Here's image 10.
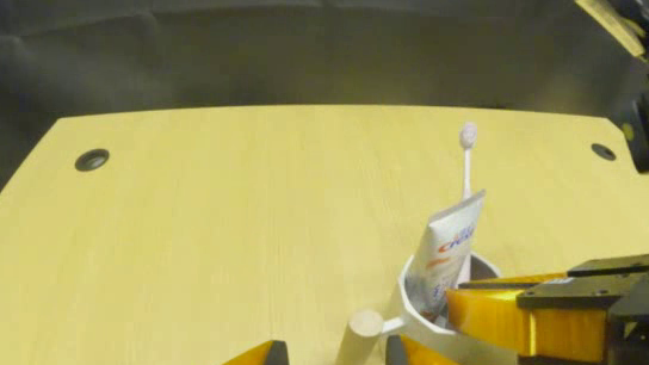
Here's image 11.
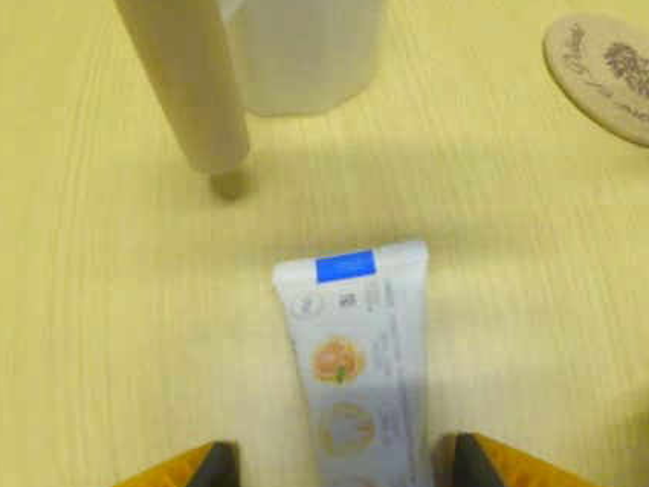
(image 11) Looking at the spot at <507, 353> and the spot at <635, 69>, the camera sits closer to the spot at <507, 353>.
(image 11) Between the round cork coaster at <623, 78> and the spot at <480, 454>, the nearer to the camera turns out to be the spot at <480, 454>.
